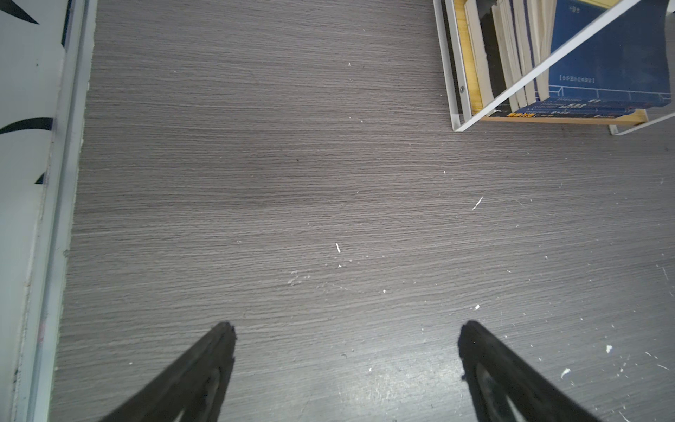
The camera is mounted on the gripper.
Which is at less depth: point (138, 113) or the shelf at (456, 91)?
point (138, 113)
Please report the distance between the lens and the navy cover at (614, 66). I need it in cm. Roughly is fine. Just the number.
26
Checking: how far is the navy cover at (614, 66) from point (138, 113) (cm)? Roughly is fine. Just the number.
52
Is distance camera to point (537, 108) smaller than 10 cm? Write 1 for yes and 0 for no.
0
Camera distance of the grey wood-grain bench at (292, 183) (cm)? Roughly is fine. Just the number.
26
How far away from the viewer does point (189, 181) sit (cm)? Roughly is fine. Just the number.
24
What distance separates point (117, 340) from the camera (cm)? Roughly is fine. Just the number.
21
